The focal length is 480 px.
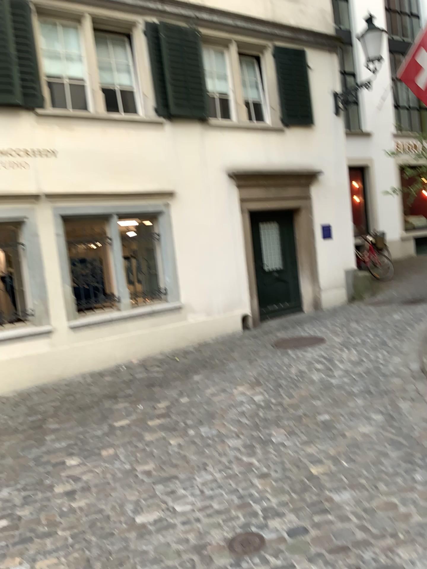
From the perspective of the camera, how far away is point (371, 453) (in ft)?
10.2

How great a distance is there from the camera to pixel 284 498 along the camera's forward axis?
2699mm

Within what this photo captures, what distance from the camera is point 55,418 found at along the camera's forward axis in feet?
15.2

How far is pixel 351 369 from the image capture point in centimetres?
495

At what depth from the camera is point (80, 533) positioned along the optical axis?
2.61m

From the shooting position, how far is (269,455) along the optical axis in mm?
3248

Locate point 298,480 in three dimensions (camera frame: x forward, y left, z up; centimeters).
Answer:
(288, -51, -119)

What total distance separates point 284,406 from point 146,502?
1672mm

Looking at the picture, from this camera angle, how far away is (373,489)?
8.89 ft

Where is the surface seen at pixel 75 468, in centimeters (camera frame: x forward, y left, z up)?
(344, 100, -135)

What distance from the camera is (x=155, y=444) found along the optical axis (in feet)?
12.1

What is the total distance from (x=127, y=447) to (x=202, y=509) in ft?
4.01

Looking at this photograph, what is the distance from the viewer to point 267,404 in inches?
168

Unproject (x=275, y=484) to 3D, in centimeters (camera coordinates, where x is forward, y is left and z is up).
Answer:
(285, -37, -121)
